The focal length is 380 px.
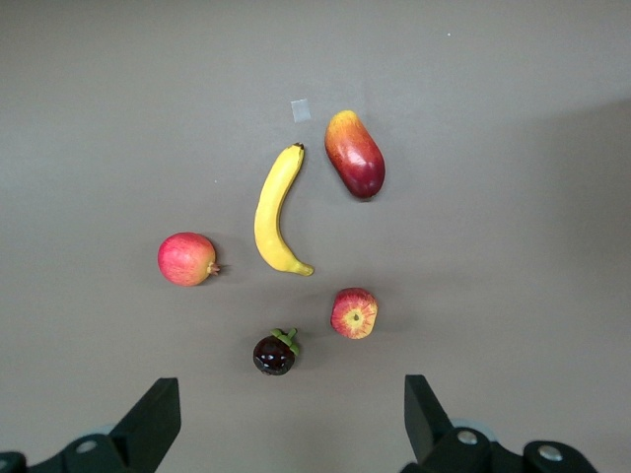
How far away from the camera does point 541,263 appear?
0.56 m

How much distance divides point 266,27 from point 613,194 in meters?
0.55

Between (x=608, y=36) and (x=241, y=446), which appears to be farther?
(x=241, y=446)

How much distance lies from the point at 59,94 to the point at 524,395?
0.84 m

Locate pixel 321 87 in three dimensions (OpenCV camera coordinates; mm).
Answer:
(5, -218, 540)

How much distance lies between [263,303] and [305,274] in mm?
82

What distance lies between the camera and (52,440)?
64.5cm

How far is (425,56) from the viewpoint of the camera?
52.7 cm

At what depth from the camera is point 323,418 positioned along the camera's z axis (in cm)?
61.2

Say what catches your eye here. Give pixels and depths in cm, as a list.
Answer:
- red apple [354, 313]: 52.3 cm
- curved yellow banana [277, 211]: 54.5 cm
- dark mangosteen [274, 353]: 54.8 cm
- pinkish-red pointed fruit [188, 258]: 52.1 cm
- red-yellow mango [355, 154]: 49.6 cm

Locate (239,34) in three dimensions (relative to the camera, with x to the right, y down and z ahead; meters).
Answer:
(-0.112, -0.291, 0.536)

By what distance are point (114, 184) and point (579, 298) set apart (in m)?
0.71

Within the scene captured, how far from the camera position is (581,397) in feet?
1.91

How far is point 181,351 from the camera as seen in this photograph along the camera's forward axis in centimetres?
60.9

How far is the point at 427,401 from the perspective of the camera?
0.13 metres

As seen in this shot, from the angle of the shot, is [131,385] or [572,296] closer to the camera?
[572,296]

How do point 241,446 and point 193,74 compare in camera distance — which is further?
point 241,446

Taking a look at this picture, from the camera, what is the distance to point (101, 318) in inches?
23.95
